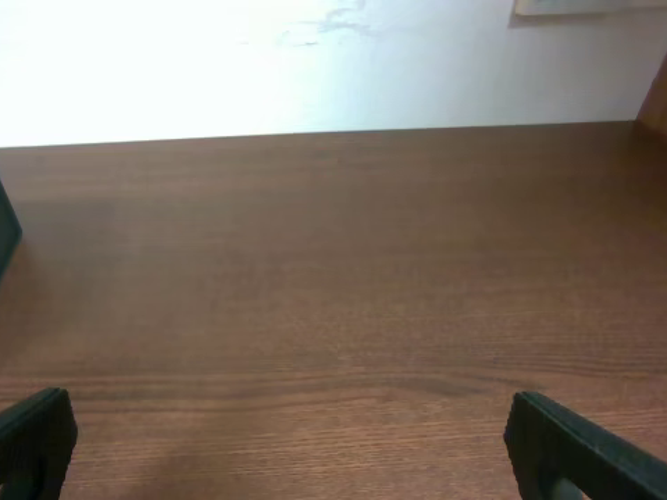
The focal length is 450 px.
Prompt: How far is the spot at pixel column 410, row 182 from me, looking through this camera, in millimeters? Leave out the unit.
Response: 509

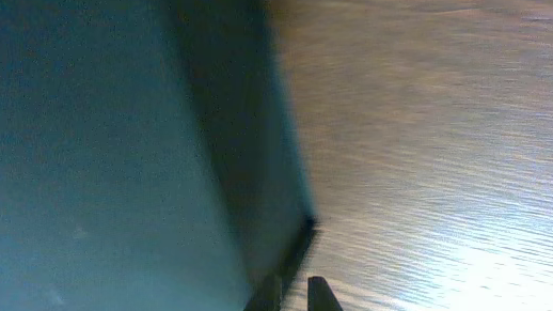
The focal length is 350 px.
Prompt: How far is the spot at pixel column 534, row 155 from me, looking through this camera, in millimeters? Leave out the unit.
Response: 139

